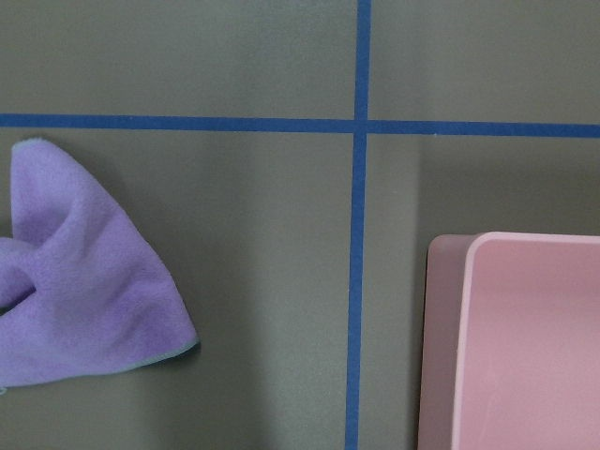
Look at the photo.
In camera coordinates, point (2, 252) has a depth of 27.1 cm.
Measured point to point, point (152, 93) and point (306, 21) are 12.7 cm apart.
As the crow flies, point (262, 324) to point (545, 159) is 24.9 cm.
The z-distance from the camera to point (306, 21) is 32.4 cm.
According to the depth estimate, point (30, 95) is 32.8 cm from the camera.
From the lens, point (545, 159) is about 32.8 cm away.
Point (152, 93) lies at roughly 32.7 cm from the camera.
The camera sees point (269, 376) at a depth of 33.8 cm.
